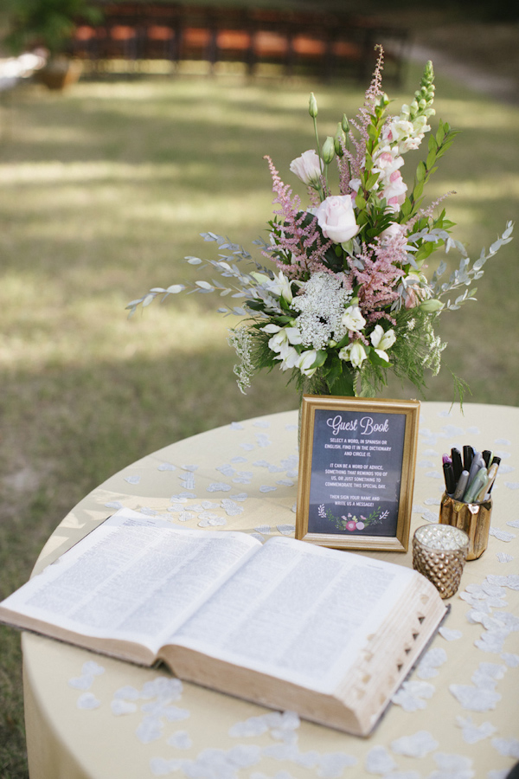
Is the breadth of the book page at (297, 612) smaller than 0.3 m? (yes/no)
Yes

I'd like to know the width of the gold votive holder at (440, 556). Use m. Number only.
0.07

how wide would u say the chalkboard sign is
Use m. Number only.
0.15

